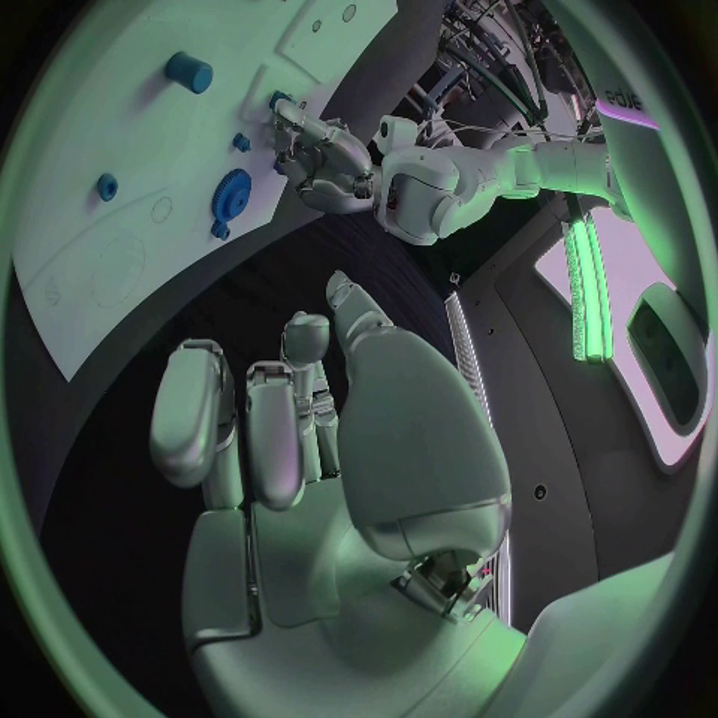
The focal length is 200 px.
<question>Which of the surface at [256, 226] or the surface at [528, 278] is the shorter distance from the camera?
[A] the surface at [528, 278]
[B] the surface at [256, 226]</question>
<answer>B</answer>
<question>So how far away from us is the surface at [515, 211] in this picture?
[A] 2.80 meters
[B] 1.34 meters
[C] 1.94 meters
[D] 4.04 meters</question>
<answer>C</answer>
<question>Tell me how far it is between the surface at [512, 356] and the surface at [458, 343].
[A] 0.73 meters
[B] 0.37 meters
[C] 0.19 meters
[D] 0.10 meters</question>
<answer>A</answer>
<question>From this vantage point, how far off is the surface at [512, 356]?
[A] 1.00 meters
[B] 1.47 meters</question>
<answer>B</answer>
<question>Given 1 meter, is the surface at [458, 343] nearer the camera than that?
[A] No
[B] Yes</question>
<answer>A</answer>
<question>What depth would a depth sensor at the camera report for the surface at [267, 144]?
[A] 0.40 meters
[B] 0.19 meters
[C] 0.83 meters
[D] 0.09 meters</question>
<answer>B</answer>
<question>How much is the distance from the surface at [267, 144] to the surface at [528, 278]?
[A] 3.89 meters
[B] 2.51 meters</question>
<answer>B</answer>
